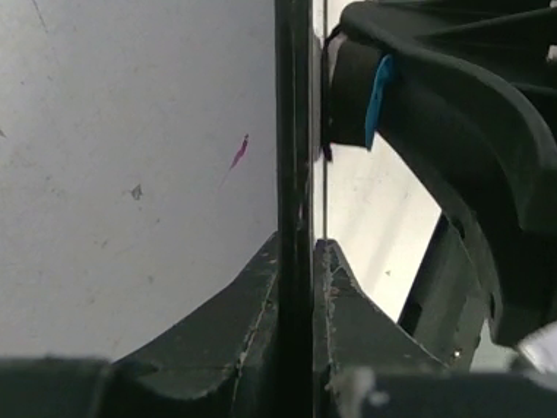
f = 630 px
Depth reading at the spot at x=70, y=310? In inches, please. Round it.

8 in

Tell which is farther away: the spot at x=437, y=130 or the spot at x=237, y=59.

the spot at x=237, y=59

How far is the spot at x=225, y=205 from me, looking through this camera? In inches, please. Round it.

10 in

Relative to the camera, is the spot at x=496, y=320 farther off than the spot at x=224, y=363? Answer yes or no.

yes

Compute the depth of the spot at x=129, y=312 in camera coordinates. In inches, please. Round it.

9 in

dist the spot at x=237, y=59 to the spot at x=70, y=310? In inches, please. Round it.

5 in

